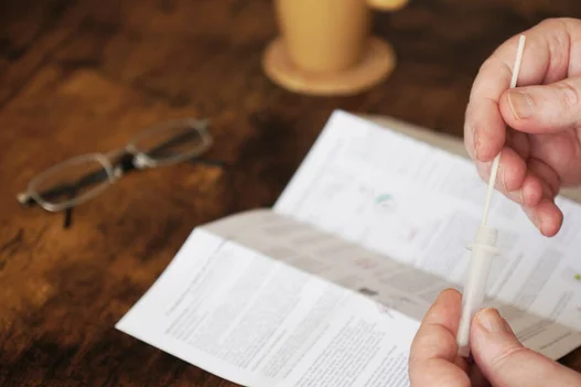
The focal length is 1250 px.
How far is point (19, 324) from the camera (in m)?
0.699
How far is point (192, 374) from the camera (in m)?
0.668
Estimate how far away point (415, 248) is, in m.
0.743
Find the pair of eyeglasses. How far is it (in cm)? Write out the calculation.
Pixel: (116, 165)
Endpoints: (19, 201), (208, 132)
Apparent size = sqrt((208 - 19)^2 + (201 - 132)^2) = 201 px
Physical size ≈ 13.0 cm
Distance from the camera = focal length * physical size / apparent size = 1250 * 13.0 / 201 = 80.8 cm
